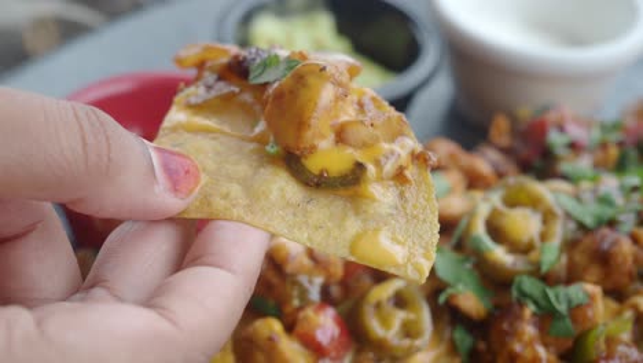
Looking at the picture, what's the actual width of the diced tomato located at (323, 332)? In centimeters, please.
1.6 centimeters
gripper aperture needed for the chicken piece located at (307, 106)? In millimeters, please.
21 millimeters
